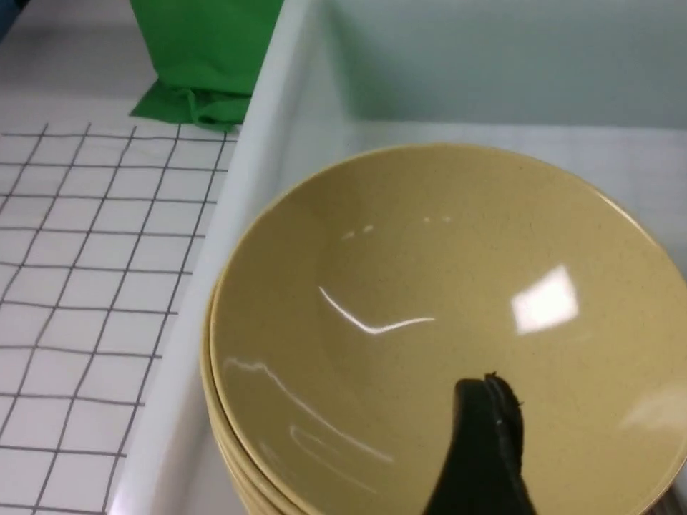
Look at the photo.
Q1. The point at 553,338 is how far from the camera? Tell me briefly.
A1. Close to 13.6 inches.

Q2. What's the distance from my viewpoint to the point at 414,107? Answer in a sentence.
A2. I'd estimate 24.0 inches.

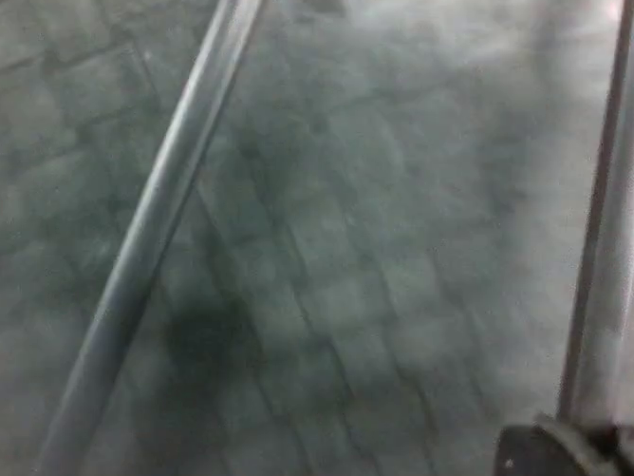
Q3. The point at 229,124 is how far from the camera? Tell me briefly.
A3. Close to 4.7 inches.

Q4. What's the distance from my viewpoint to the point at 232,114? Answer in a sentence.
A4. I'd estimate 4.7 inches.

